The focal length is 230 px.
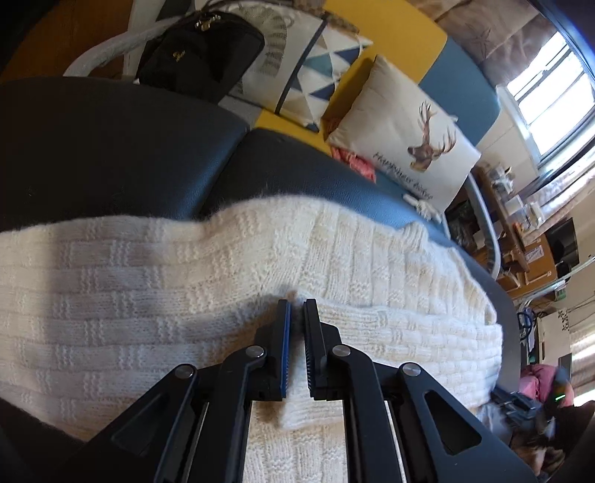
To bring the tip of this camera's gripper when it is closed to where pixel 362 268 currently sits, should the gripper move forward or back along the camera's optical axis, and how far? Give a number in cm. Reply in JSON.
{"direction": "forward", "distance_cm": 3.9}

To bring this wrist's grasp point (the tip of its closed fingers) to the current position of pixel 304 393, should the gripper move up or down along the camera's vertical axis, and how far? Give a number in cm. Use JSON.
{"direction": "down", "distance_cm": 4.5}

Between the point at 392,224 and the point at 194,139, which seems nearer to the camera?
the point at 194,139

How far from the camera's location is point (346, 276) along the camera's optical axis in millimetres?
160

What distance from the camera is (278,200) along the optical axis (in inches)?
5.71

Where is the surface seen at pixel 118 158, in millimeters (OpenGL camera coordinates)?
(-138, 71, -130)

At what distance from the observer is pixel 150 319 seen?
0.096 meters

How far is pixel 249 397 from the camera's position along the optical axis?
2.45 inches

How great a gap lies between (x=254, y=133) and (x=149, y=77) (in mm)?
419

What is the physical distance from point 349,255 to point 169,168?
15.4 centimetres

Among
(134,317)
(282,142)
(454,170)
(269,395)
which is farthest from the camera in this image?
(454,170)

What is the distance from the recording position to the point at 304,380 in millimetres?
110

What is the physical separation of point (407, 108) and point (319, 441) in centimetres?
68.9

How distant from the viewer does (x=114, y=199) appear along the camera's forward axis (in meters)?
0.119

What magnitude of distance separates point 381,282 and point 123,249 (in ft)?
0.597

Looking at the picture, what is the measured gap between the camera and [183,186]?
148 millimetres

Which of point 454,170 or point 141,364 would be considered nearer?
point 141,364

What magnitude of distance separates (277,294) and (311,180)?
116mm

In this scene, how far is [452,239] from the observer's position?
1.033 meters

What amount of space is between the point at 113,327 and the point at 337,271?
14.4cm

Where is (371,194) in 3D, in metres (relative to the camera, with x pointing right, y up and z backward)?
(0.083, 0.057, -0.231)

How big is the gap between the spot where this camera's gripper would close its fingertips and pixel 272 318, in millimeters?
15

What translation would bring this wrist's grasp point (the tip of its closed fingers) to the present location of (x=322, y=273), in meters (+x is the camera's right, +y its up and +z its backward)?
(0.020, 0.017, -0.021)

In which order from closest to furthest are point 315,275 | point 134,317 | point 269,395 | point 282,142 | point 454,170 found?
point 269,395 → point 134,317 → point 315,275 → point 282,142 → point 454,170

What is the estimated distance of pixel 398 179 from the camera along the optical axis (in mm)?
639

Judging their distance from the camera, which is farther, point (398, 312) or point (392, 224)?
point (392, 224)

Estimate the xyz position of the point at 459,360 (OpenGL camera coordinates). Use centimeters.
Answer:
(18.2, -12.4, -18.0)
